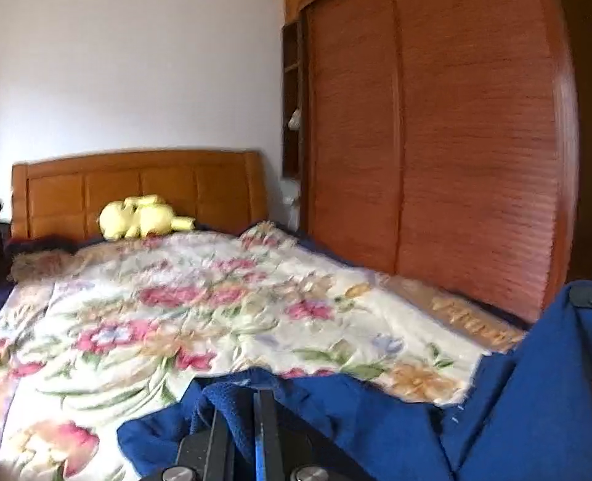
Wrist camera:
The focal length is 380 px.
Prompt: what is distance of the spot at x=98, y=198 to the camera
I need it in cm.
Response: 171.8 centimetres

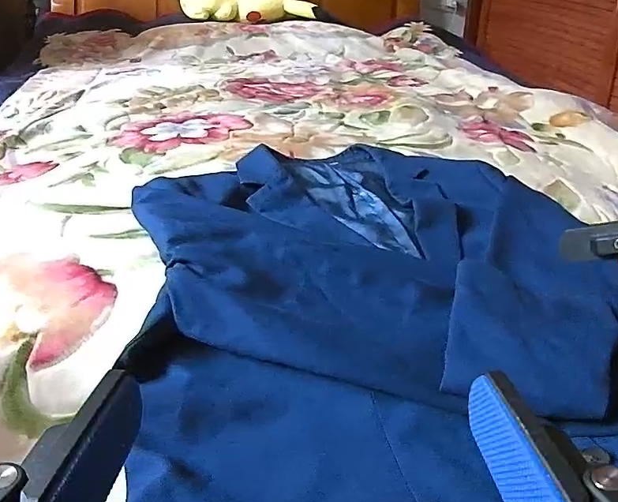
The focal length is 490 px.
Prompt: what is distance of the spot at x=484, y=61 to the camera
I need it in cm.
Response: 133.1 centimetres

